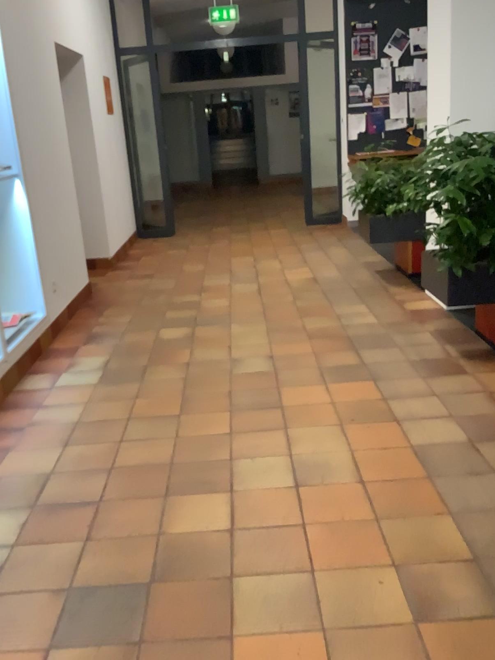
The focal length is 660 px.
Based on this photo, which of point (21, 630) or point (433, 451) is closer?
point (21, 630)

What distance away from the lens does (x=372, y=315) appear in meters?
4.49

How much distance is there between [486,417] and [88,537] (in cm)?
176

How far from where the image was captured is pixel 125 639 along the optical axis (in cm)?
183

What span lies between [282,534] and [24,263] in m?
2.97

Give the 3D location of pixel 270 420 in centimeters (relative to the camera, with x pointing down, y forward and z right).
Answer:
(42, 308, 11)

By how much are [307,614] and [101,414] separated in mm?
1697

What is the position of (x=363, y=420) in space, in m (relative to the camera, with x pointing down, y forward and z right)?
(0.41, 3.01, 0.52)

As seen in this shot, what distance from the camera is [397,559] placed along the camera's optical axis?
207cm

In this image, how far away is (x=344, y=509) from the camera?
2.35 metres

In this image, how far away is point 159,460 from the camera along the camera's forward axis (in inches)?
109

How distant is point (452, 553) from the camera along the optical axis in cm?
208

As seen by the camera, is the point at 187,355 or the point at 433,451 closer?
the point at 433,451

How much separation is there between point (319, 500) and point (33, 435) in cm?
143

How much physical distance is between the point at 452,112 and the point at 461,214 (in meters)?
1.06

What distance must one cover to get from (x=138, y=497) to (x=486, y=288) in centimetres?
221

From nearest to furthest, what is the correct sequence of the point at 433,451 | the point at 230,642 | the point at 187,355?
the point at 230,642, the point at 433,451, the point at 187,355

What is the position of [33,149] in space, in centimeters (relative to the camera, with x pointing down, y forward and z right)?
(-132, 475, -156)

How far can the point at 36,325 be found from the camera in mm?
4433

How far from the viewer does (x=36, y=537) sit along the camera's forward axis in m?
2.31

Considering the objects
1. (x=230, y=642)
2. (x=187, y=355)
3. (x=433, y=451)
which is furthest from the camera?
(x=187, y=355)

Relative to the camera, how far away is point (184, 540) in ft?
7.35

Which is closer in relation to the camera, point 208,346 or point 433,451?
point 433,451
